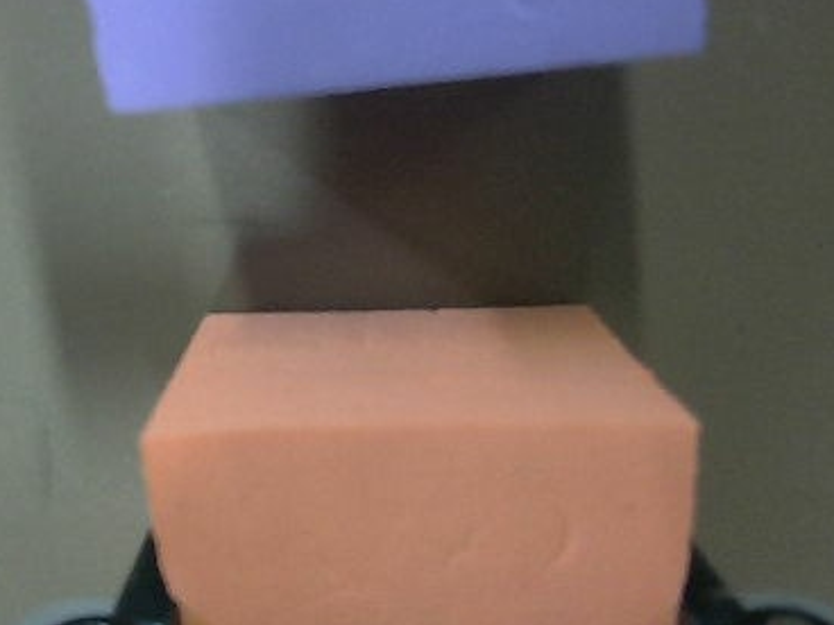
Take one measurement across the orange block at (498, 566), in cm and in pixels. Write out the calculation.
Real size ≈ 5.9 cm
Endpoints: (164, 566), (685, 566)
Size in the image = 685 - 164 = 521 px
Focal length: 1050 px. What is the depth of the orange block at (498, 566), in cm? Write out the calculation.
Distance from the camera = focal length × real size / size in the image = 1050 × 5.9 / 521 = 11.9 cm
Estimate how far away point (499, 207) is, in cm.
16.3
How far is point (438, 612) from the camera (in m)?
0.120
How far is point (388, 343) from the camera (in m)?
0.148
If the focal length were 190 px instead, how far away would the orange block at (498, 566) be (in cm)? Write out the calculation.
Distance from the camera = focal length × real size / size in the image = 190 × 5.9 / 521 = 2.2 cm
